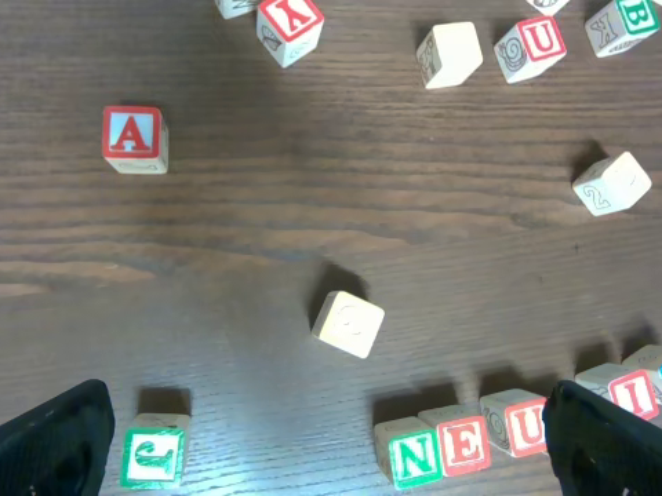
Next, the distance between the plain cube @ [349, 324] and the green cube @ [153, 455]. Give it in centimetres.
12 centimetres

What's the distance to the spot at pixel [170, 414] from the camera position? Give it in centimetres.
26 centimetres

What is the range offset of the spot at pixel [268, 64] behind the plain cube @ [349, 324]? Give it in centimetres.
4 centimetres

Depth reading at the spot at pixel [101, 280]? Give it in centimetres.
26 centimetres

